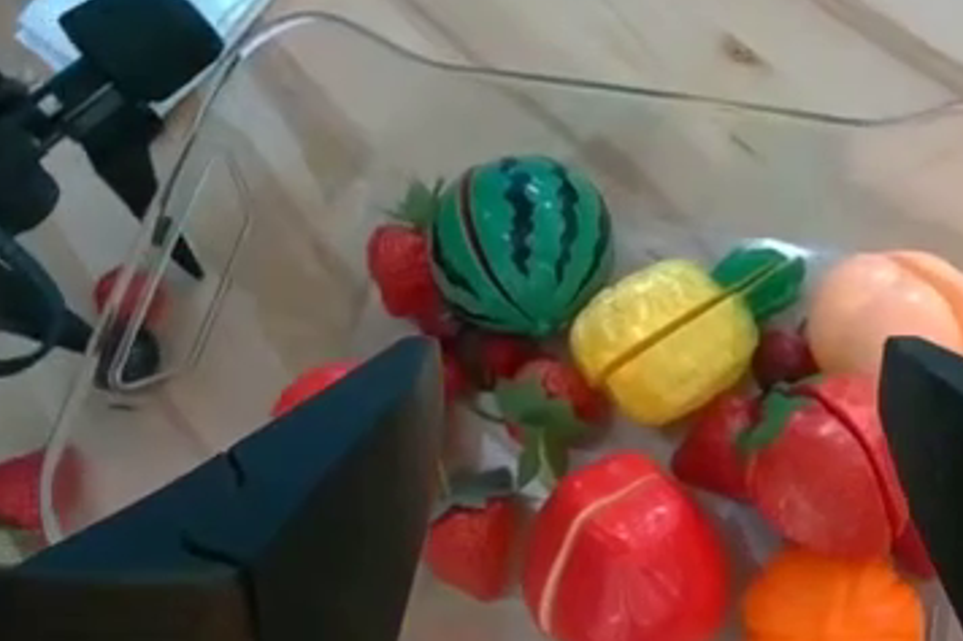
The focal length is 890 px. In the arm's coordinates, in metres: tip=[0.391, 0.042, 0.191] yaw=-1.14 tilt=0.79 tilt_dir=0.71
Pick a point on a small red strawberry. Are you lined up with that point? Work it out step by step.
Small red strawberry: pixel (472, 539)
Going straight down, the gripper lands at: (785, 487)
Error right in the image ≈ -0.099 m
Error up in the image ≈ -0.012 m
Image right, in the arm's axes = (cos(yaw), sin(yaw)) = (cos(-1.14), sin(-1.14)) = (0.418, -0.909)
Image up, in the arm's axes = (-sin(yaw), cos(yaw)) = (0.909, 0.418)
Move = error right * image right + error up * image up = -0.099 * (0.418, -0.909) + (-0.012) * (0.909, 0.418) = (-0.052, 0.085) m
Goal = tip + move = (0.391, 0.042) + (-0.052, 0.085) = (0.339, 0.127) m
Distance to move = sqrt((-0.052)^2 + 0.085^2) = 0.100 m
Lined up (within 0.02 m)? 0.100 >= 0.02, so no
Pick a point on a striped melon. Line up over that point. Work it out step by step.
Striped melon: pixel (526, 223)
Going straight down, the gripper lands at: (785, 487)
Error right in the image ≈ -0.074 m
Error up in the image ≈ 0.081 m
Image right, in the arm's axes = (cos(yaw), sin(yaw)) = (cos(-1.14), sin(-1.14)) = (0.418, -0.909)
Image up, in the arm's axes = (-sin(yaw), cos(yaw)) = (0.909, 0.418)
Move = error right * image right + error up * image up = -0.074 * (0.418, -0.909) + 0.081 * (0.909, 0.418) = (0.043, 0.101) m
Goal = tip + move = (0.391, 0.042) + (0.043, 0.101) = (0.434, 0.143) m
Distance to move = sqrt(0.043^2 + 0.101^2) = 0.110 m
Already lined up (within 0.02 m)? 0.110 >= 0.02, so no
